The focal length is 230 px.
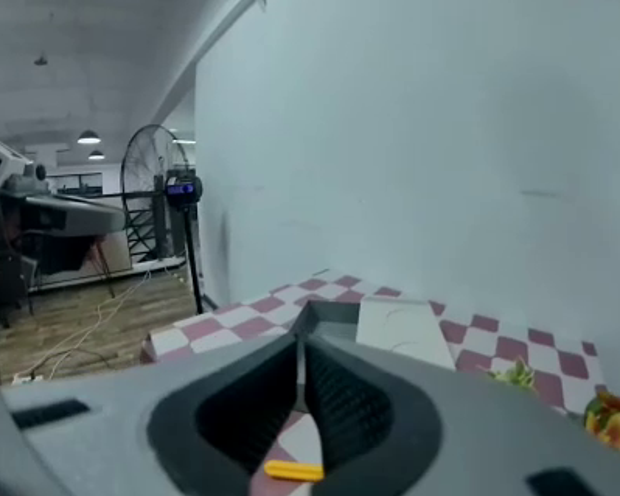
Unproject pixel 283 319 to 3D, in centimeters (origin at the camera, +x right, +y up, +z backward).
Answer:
(-6.1, -16.8, -54.1)

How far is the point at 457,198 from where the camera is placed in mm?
494

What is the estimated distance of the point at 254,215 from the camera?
3.716ft

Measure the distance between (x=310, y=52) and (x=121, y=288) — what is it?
8.631ft

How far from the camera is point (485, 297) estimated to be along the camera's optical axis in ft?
1.60

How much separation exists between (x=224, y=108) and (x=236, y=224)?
68.2cm

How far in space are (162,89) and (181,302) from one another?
2.14 meters

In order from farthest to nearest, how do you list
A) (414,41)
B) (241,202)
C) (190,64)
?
(190,64), (241,202), (414,41)

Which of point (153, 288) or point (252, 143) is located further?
point (153, 288)

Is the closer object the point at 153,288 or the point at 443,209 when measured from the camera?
the point at 443,209

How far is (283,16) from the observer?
709 mm

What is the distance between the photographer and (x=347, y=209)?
73.8cm

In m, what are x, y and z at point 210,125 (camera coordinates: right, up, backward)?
(-0.650, 0.782, -1.324)

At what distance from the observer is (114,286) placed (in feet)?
6.70

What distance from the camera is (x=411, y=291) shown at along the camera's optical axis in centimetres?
63.7

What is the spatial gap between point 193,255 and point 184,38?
1764 millimetres

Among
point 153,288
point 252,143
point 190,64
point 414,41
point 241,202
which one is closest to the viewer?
point 414,41

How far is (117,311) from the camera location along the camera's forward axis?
1666 mm

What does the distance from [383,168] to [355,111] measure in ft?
0.67

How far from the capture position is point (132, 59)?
1.98 metres

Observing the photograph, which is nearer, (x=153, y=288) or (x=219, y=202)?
(x=219, y=202)

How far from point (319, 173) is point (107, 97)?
4.30m

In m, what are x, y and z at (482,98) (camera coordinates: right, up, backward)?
(0.389, 0.324, -0.389)
